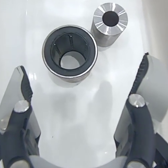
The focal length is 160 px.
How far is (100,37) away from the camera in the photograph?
177mm

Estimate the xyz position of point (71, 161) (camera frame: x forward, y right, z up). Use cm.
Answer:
(20.9, -1.5, -9.7)

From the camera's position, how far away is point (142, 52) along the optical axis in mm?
213

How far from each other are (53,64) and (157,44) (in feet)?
0.459

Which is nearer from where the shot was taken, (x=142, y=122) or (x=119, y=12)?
(x=142, y=122)

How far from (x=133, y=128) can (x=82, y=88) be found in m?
0.138

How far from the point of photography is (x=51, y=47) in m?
0.146

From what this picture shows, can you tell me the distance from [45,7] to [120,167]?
0.714 feet

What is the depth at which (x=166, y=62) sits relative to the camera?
0.182 metres

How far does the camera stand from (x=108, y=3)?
0.163m

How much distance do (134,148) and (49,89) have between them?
15.7 centimetres

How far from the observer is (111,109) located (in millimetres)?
211

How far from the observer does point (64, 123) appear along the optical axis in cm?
21.0

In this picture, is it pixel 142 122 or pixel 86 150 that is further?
pixel 86 150

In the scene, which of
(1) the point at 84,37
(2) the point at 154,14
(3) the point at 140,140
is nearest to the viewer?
(3) the point at 140,140

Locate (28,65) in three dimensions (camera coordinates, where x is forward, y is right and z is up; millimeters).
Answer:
(210, -75, 25)

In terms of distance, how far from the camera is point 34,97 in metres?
0.210

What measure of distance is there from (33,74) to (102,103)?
99mm

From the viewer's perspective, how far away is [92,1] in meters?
0.214

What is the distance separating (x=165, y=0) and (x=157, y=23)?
0.031 m

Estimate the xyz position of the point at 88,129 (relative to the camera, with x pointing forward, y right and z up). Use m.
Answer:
(0.210, 0.005, -0.057)

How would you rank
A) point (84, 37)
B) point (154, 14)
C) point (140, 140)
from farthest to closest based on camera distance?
point (154, 14) → point (84, 37) → point (140, 140)

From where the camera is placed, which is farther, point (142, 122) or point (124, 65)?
point (124, 65)
